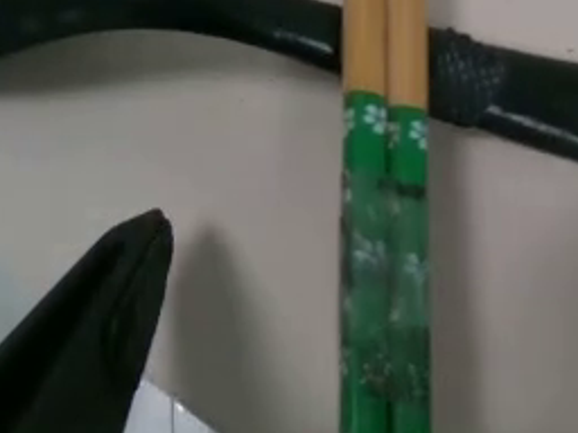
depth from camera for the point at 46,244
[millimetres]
151

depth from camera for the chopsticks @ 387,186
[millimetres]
118

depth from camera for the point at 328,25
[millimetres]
134

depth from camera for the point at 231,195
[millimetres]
149

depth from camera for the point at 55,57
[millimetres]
157

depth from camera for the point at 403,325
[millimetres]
111

